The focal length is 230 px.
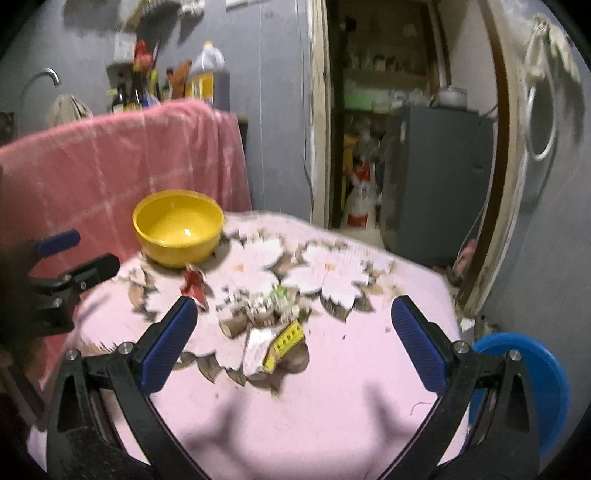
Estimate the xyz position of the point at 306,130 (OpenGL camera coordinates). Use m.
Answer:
(0.046, 0.314, -0.635)

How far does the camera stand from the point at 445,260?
1033 mm

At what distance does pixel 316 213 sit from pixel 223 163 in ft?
1.126

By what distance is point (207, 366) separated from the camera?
17.3cm

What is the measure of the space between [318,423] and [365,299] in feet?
0.503

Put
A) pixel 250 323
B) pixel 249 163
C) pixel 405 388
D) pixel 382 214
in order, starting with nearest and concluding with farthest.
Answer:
pixel 405 388
pixel 250 323
pixel 249 163
pixel 382 214

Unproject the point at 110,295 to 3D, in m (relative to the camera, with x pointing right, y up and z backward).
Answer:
(-0.234, -0.079, -0.216)

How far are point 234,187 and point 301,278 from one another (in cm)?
40.1

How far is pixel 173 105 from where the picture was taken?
370mm

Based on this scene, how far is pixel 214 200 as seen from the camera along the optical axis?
1.734 feet

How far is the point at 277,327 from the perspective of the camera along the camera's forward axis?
20.0cm

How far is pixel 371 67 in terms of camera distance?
1.419 m

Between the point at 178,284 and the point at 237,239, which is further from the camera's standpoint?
the point at 237,239

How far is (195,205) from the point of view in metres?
0.361

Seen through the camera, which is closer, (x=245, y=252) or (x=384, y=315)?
(x=384, y=315)

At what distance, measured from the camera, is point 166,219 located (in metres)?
0.345

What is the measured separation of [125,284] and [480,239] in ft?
3.651
